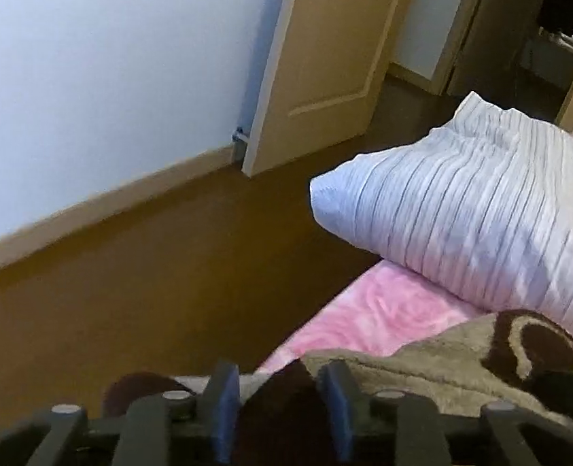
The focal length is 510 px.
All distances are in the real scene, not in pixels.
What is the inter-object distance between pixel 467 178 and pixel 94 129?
917 mm

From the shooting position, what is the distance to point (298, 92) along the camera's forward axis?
1770 mm

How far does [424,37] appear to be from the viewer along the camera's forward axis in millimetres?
3261

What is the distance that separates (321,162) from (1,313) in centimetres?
132.9

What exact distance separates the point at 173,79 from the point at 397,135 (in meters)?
1.481

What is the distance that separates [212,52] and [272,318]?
0.738 m

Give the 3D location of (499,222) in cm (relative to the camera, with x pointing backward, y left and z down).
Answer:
(-55.9, -24.8, -1.4)

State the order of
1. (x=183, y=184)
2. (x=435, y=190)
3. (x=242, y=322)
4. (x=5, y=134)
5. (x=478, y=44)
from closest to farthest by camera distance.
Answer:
(x=435, y=190)
(x=5, y=134)
(x=242, y=322)
(x=183, y=184)
(x=478, y=44)

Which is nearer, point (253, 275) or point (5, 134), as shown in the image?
point (5, 134)

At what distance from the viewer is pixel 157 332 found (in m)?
1.126

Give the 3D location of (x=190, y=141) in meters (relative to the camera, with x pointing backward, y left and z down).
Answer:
(-1.505, 0.287, -0.274)

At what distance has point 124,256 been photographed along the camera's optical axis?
1292 mm

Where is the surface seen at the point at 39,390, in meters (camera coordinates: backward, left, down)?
(-0.915, 0.502, 0.315)

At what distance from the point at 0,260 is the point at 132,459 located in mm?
1249

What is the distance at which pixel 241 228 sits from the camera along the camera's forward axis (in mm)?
1521

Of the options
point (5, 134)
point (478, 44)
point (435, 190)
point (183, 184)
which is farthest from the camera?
point (478, 44)

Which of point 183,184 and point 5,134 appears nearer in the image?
point 5,134

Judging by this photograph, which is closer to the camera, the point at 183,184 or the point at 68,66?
the point at 68,66

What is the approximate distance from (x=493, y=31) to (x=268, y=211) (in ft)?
9.144

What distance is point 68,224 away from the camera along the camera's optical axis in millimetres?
1265

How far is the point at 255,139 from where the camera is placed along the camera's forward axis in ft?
5.609

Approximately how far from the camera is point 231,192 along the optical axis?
5.463ft

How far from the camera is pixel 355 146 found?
88.05 inches
